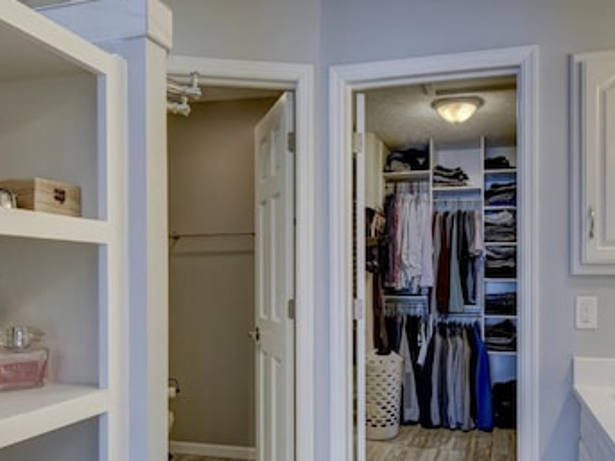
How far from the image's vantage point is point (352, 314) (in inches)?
85.8

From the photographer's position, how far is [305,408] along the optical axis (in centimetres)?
212

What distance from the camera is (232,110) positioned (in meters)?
3.55

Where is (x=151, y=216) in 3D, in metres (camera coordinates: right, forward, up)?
(-0.28, 1.00, 0.02)

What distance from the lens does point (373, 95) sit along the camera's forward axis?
3.27 m

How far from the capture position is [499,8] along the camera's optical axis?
199 centimetres

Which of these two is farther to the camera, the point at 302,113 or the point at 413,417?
the point at 413,417

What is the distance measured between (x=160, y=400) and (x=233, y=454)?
8.77ft

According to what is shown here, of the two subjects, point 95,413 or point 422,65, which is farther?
point 422,65

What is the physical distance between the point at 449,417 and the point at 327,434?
2172 millimetres

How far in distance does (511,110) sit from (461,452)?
240cm

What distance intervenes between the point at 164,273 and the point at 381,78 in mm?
1428

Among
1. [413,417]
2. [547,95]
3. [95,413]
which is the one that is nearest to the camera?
[95,413]

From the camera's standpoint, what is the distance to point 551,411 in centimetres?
178

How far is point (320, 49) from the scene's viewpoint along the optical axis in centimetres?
222

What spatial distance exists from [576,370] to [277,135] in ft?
5.37

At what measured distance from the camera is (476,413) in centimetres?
385

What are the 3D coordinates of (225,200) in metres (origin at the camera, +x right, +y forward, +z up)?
(-0.52, 3.53, 0.19)

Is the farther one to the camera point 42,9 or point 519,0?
point 519,0

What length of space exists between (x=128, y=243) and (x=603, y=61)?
175cm

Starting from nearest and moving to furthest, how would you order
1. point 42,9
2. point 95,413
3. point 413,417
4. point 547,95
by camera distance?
1. point 95,413
2. point 42,9
3. point 547,95
4. point 413,417

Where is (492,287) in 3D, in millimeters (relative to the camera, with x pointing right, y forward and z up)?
(1571, 4112, -489)

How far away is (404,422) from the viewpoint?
160 inches
